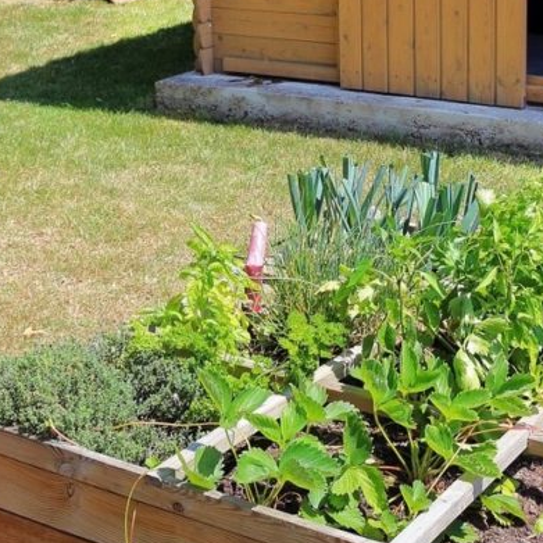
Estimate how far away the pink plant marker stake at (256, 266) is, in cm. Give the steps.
Edges: (261, 219), (250, 310)
True size ~ 22.8 cm
Size in the image = sqrt((261 - 250)**2 + (310 - 219)**2) = 92 px
Focal length ~ 1540 px
Distance from the camera = focal length * true size / size in the image = 1540 * 22.8 / 92 = 381.7 cm
